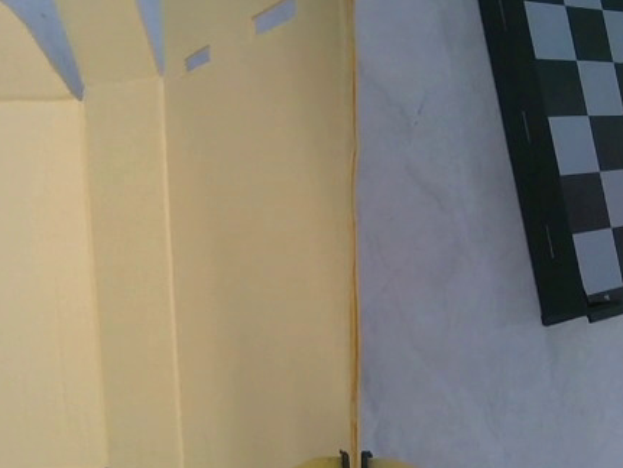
Can you tell how much farther the camera is from the surface at (496, 42) than from the surface at (103, 384)?
Options: 28.2 centimetres | 18.7 centimetres
18.7 centimetres

What is the depth value of the surface at (375, 31)?
Options: 24.8 centimetres | 37.6 centimetres
37.6 centimetres

How far does the camera sit from the surface at (550, 340)?
Options: 39.1 centimetres | 108.8 centimetres | 181.5 centimetres | 65.2 centimetres
39.1 centimetres

Tell me the distance from the camera to the surface at (54, 460).
Options: 21.5 centimetres | 10.2 centimetres | 4.8 centimetres | 2.3 centimetres
21.5 centimetres

So how far away from us is the surface at (435, 334) in this picture?
Options: 85.1 centimetres | 132.2 centimetres | 54.7 centimetres | 35.2 centimetres
35.2 centimetres

depth from camera for the surface at (587, 123)
Options: 38.5 centimetres | 21.6 centimetres | 12.1 centimetres | 68.7 centimetres
38.5 centimetres

